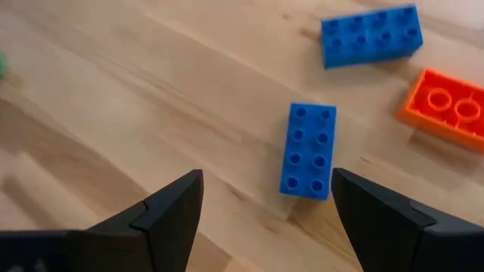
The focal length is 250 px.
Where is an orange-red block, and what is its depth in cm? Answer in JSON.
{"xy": [442, 109], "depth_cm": 15.3}
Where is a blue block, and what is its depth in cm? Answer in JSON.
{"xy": [375, 36], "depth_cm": 17.4}
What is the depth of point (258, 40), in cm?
21.4
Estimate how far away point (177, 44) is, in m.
0.23
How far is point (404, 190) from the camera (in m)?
0.17
